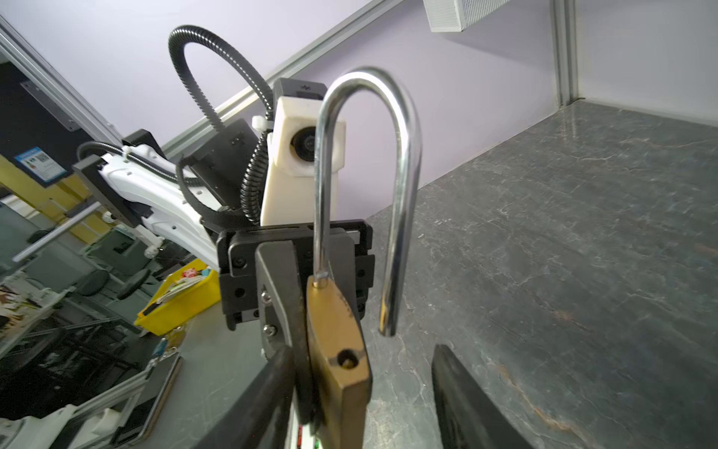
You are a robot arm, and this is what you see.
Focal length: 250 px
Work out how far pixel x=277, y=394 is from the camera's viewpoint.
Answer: Roughly 7.5 centimeters from the viewpoint.
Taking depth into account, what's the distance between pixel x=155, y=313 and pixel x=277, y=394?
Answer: My estimate is 92.3 centimeters.
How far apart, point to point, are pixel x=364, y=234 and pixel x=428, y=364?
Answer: It comes to 25.8 centimeters.
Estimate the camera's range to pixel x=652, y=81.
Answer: I'd estimate 47.3 centimeters.
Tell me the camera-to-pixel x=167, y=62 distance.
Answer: Approximately 53.8 centimeters.
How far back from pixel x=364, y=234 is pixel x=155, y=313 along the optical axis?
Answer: Roughly 56.1 centimeters.
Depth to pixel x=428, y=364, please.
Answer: Approximately 34.7 centimeters.
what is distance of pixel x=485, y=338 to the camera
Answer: 33.6 centimeters, roughly.
